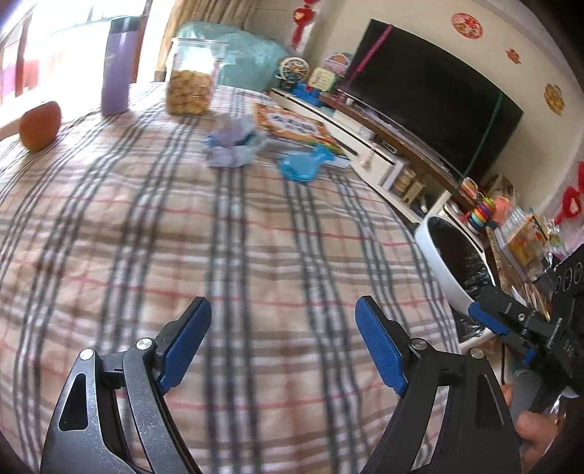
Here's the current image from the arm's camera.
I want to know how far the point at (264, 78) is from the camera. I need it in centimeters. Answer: 145.7 centimeters
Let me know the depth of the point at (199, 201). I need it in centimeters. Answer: 20.2 centimeters
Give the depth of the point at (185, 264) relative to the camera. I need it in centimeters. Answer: 16.0 centimeters
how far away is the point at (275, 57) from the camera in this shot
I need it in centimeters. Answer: 139.2 centimeters
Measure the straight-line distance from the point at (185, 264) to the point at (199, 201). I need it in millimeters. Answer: 70 millimeters
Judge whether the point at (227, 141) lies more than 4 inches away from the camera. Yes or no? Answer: yes
